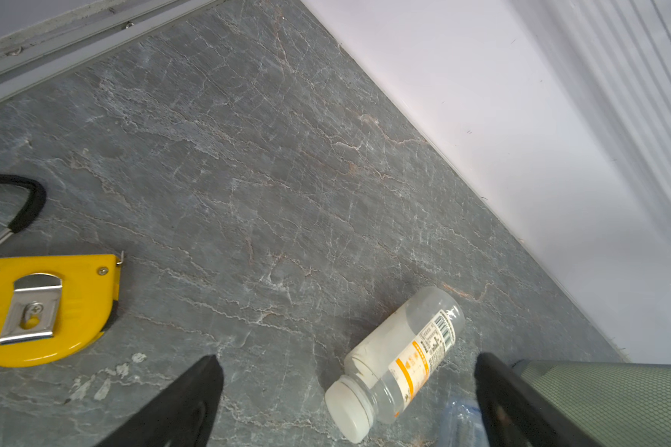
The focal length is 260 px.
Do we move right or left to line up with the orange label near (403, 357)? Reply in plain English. Right!
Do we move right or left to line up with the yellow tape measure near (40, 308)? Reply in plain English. Left!
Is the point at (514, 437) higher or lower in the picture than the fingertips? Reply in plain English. In the picture, the point at (514, 437) appears lower than the fingertips.
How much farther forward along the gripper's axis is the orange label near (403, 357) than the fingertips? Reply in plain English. Estimated 8.0 cm.
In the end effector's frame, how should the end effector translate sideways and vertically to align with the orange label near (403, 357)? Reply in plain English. Move the gripper 5.2 cm right and 9.7 cm down.
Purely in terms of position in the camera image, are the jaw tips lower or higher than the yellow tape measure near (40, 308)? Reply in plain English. The jaw tips are lower in the camera image.
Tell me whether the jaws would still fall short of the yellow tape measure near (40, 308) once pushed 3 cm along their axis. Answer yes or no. yes
